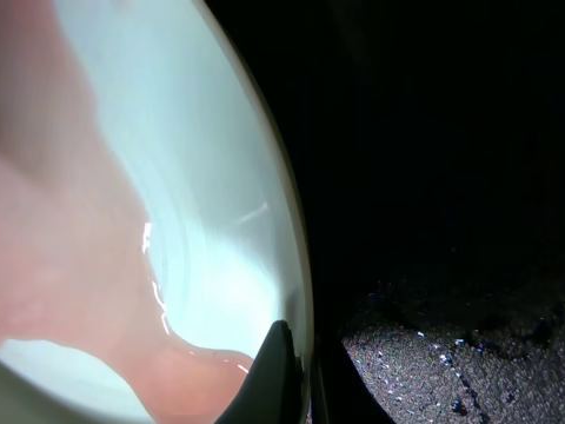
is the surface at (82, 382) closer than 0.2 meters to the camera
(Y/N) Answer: Y
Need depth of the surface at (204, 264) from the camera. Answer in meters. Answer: I'd say 0.103 meters.
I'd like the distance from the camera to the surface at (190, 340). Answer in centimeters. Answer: The camera is 11.3 centimeters from the surface at (190, 340).
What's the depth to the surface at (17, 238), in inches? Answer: Roughly 4.9 inches.
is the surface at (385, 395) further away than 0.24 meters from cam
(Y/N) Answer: N
